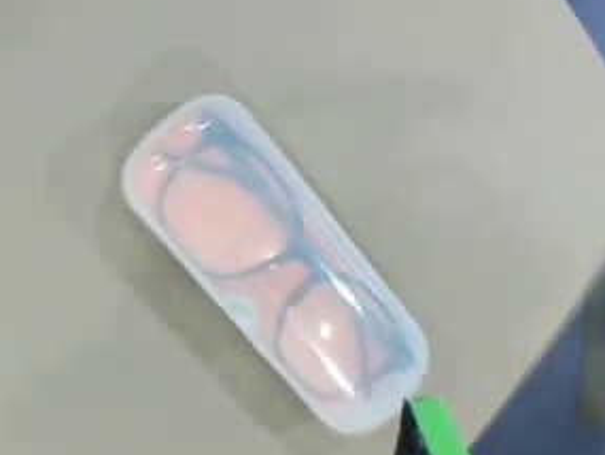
[request] how far away is the pink case at column 277, row 264 from the camera in this shot
[centimetres]
[reply] 33.6 cm
[request] does the camera sit more than 20 cm from the spot at pixel column 298, row 18
Write 1 for yes and 0 for no.
[reply] 1
[request] Which of the spot at pixel column 26, row 35 and the spot at pixel column 540, row 30 is the camera farther from?
[reply] the spot at pixel column 540, row 30
[request] what is distance of the spot at pixel column 302, row 113 to the camera
[centimetres]
[reply] 34.1 cm
[request] How far is the spot at pixel column 179, row 334 from me, looking through this camera in centimetres?
[reply] 32.1 cm
[request] In three-dimensional space, how far apart are the spot at pixel column 168, row 39 and the pink case at column 277, row 264 in centimetres?
[reply] 10.8 cm
[request] The spot at pixel column 302, row 113 and the spot at pixel column 26, row 35: distance in centimetres?
[reply] 12.5 cm
[request] Would you say the spot at pixel column 168, row 39 sits under 10 cm away from the camera? Write 1 for yes and 0 for no.
[reply] 0
